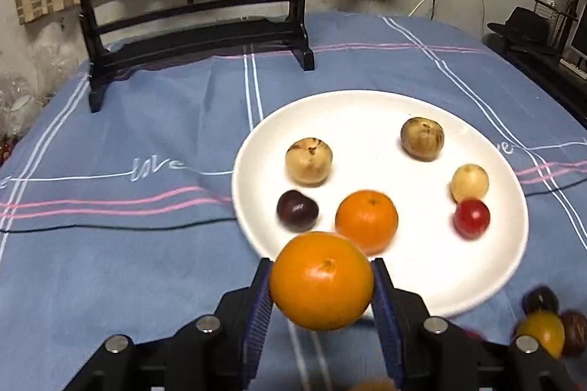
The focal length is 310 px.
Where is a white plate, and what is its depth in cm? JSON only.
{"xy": [454, 272], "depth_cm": 22.0}
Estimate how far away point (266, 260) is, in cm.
11.4
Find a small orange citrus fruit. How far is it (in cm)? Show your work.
Location: (367, 217)
Opposite edges: (344, 199), (392, 237)
Apparent size = √((392 − 344)² + (237 − 199)²) = 61 px
True size ≈ 4.3 cm
Depth = focal length × true size ÷ apparent size = 310 × 4.3 ÷ 61 = 21.9 cm
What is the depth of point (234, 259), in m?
0.220
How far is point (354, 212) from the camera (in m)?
0.211
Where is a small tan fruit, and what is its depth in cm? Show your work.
Location: (307, 158)
Opposite edges: (308, 138), (308, 185)
Apparent size = 185 − 138 = 47 px
True size ≈ 4.0 cm
Depth = focal length × true size ÷ apparent size = 310 × 4.0 ÷ 47 = 26.4 cm
